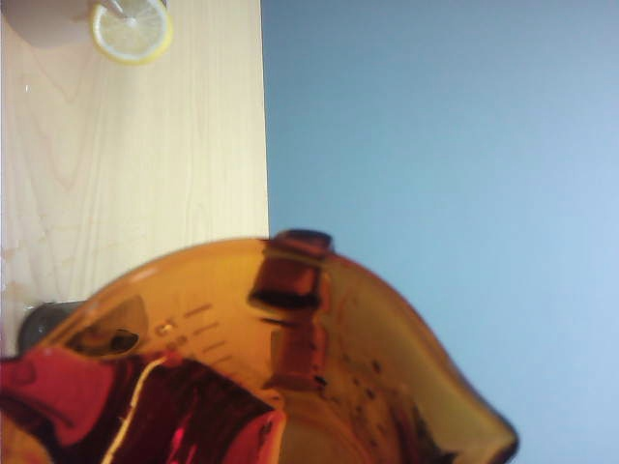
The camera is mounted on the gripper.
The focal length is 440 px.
**I need to know which of the point at column 321, row 86 and the point at column 103, row 185 is farther from the camera.**
the point at column 321, row 86

**How far apart are the point at column 76, row 298 and the point at column 578, row 89 in real space, point to point?**
about 618 millimetres

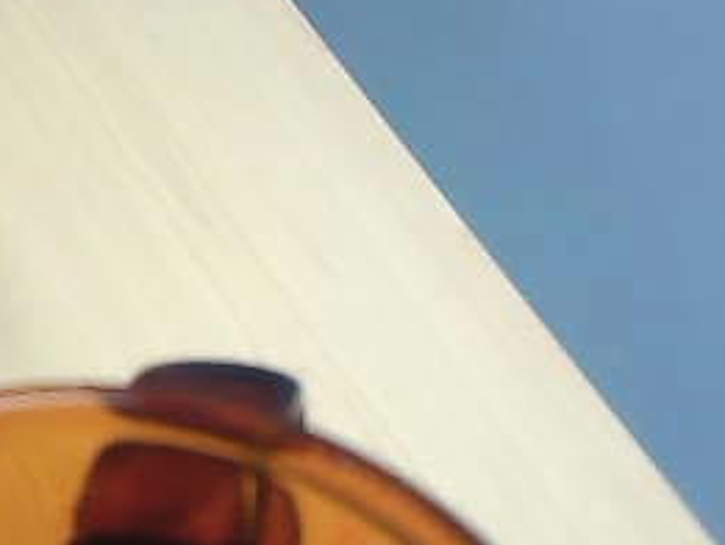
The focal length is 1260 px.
**I need to know which of the point at column 104, row 312 and the point at column 348, row 234 is farther from the camera.**
the point at column 348, row 234

**How far apart are the point at column 262, row 343 and the point at column 240, row 343 in real space, point to point?**
about 12 millimetres

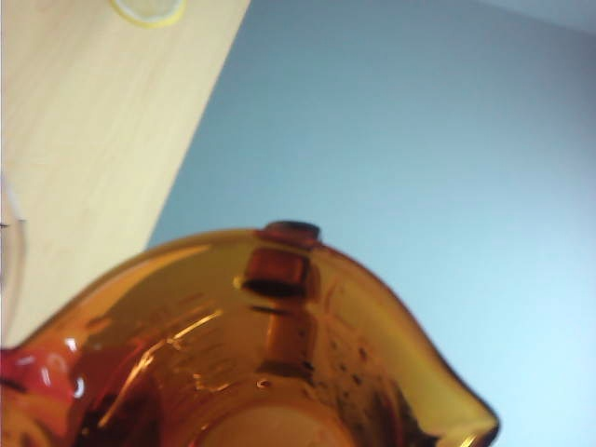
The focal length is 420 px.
**I need to know which of the point at column 161, row 184 and the point at column 16, row 85 is farther from the camera.**
the point at column 161, row 184

**How far apart are the point at column 20, row 294 and the point at column 161, row 184 in real space, point to point?**
about 277 millimetres

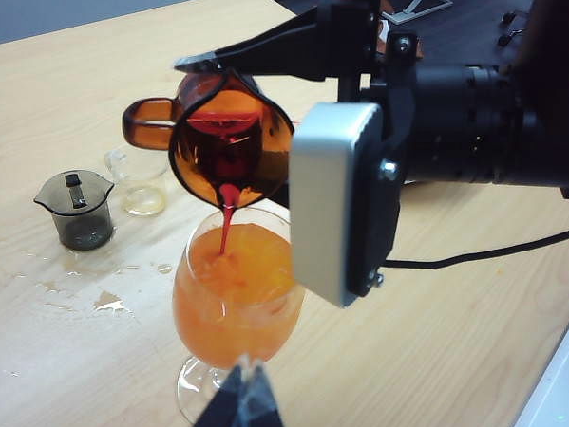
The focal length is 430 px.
**I need to know which of the point at column 132, row 343 and the point at column 183, row 297 is farther from the camera.**
the point at column 132, row 343

**How far apart are the point at column 132, row 343 and the goblet at column 234, row 291 in real space, point to point?**
about 213 millimetres

